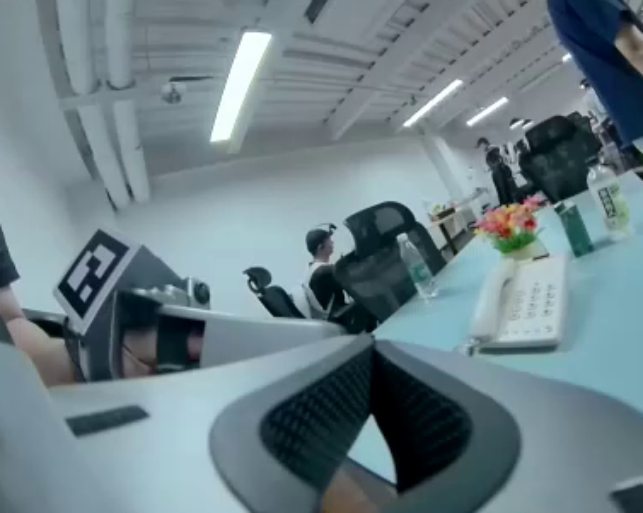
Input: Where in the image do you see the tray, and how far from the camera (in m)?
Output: tray not visible
Input: How far does the camera sit from the surface at (x=219, y=283)?
Output: 2.72 metres
Input: Would you say the phone at (x=529, y=302) lies more than 0.64 metres from where the camera is? Yes or no?
Output: no
